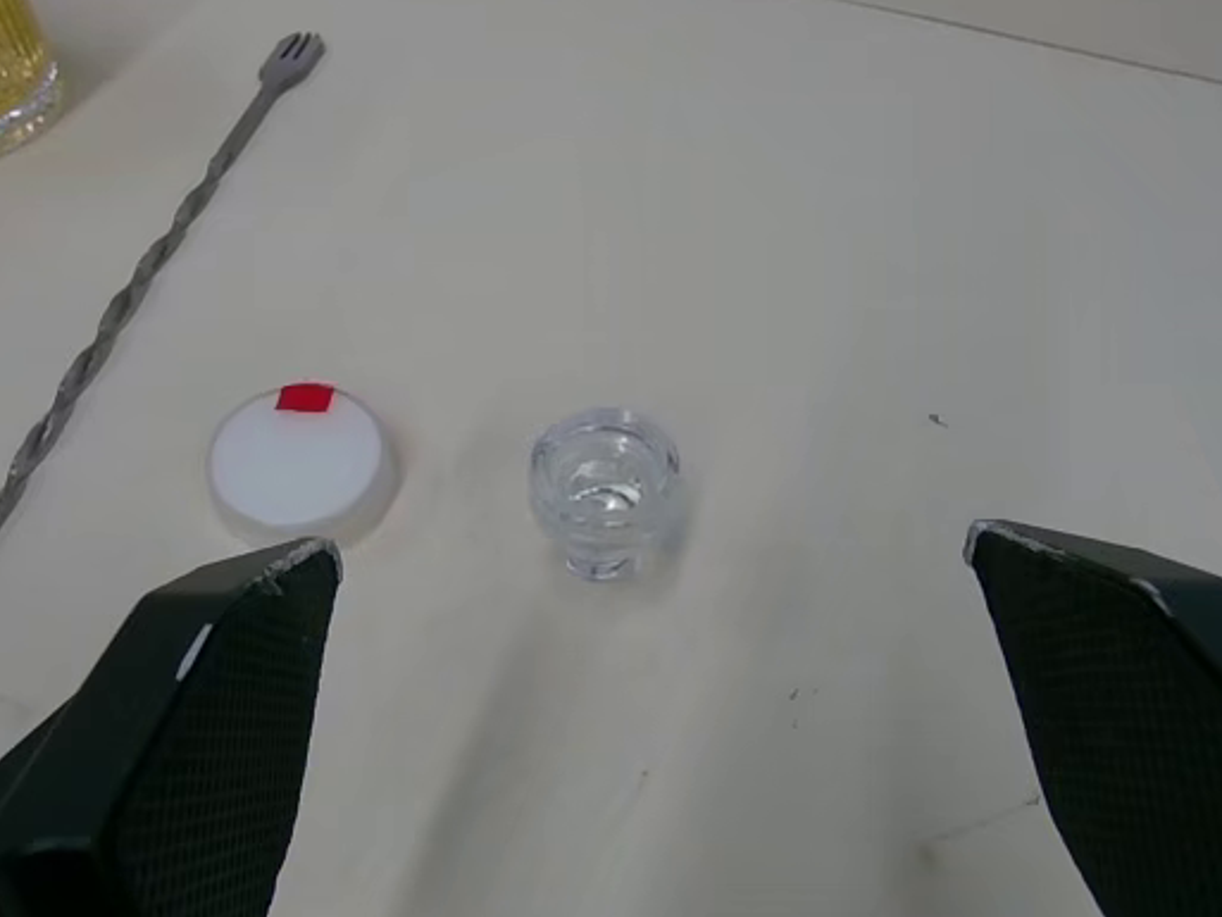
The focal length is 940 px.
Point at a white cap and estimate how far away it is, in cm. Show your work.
Pixel: (298, 458)
Edges: (205, 465), (396, 460)
Span in the image = sqrt((396 - 205)^2 + (465 - 460)^2) = 191 px
Physical span ≈ 3.8 cm
Distance = focal length * physical span / span in the image = 940 * 3.8 / 191 = 18.7 cm
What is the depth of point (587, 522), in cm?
18.3
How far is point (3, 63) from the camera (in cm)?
25.5
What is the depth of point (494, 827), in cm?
15.6
